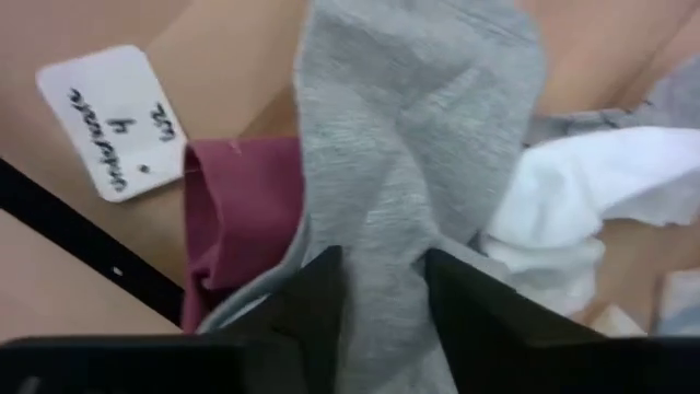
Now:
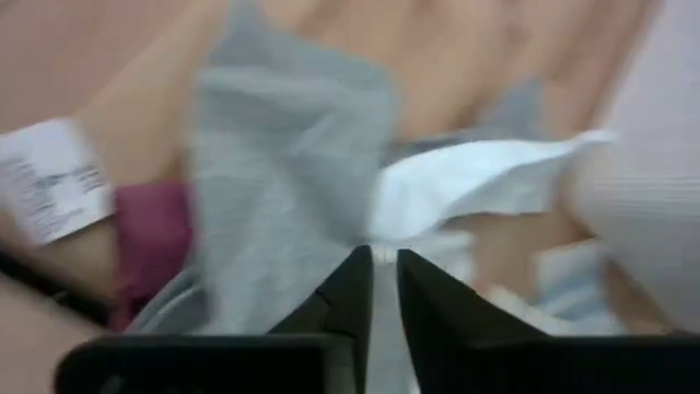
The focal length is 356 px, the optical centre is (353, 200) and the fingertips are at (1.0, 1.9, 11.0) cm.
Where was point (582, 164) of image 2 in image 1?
out of view
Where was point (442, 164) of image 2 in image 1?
[603, 153]
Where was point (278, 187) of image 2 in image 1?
[398, 163]
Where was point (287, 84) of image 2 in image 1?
[418, 24]
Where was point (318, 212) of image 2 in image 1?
[440, 200]
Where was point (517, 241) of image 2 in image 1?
[649, 256]
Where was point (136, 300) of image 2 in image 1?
[210, 292]
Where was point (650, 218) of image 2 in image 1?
out of view
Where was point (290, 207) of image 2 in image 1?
[407, 190]
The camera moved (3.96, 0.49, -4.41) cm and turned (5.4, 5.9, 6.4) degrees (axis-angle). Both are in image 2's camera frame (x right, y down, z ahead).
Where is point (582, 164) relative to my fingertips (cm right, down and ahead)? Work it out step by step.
Same point in image 1: out of view, so can't triangulate
Depth ≈ 28.8 cm
Right of the camera ≈ 18.8 cm
Down from the camera ≈ -2.9 cm
From the fingertips = (right, down, depth) - fingertips = (18.8, -2.9, 28.8) - (1.0, 1.9, 11.0) = (17.8, -4.8, 17.8) cm
Between the fingers? no
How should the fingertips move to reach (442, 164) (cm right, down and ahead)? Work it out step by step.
Same point in image 1: (603, 153)
Lens distortion: small
With the camera's turn undone = (603, 153) rotated by (-5.4, -5.9, -6.4) degrees = (545, 165)
Shift in x = 545 - 442 = 103 px
Pixels from centre = 545 - 353 = 192 px
Depth = (focal length * move right - pixels from centre * move ahead) / shift = (356 * 3.96 - 192 * (-4.41)) / 103 = (1409.76 - (-846.72)) / 103 = 2256.48 / 103 = 21.9 cm
Right of the camera = (x - centre x) * depth / focal length = (442 - 353) * 21.9 / 356 = 5.5 cm
Down from the camera = (y - centre y) * depth / focal length = (164 - 200) * 21.9 / 356 = -2.2 cm
From the fingertips = (right, down, depth) - fingertips = (5.5, -2.2, 21.9) - (1.0, 1.9, 11.0) = (4.5, -4.1, 10.9) cm
Between the fingers? no
